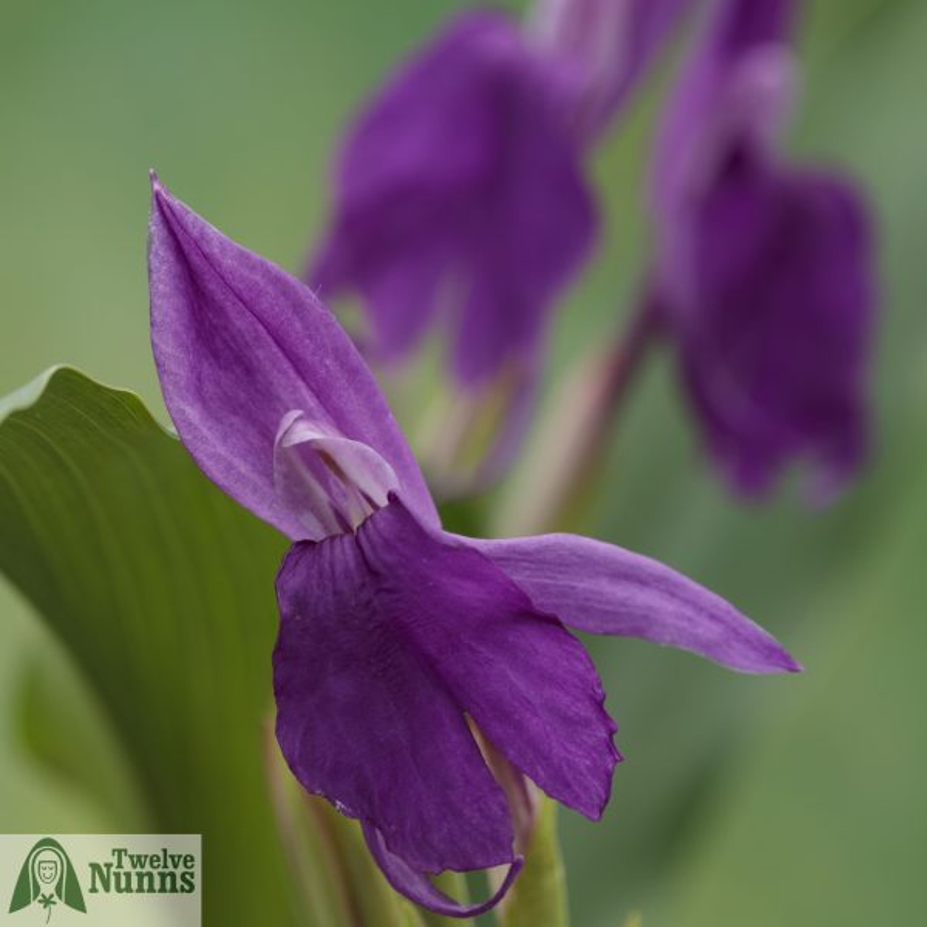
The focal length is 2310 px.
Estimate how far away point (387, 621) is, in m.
0.132
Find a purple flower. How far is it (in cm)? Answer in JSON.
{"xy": [397, 583], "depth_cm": 13.2}
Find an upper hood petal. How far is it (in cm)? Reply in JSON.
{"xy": [257, 365], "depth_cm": 13.3}
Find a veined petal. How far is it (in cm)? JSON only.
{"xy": [419, 689], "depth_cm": 13.2}
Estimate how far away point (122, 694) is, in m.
0.168
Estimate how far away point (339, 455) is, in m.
0.132
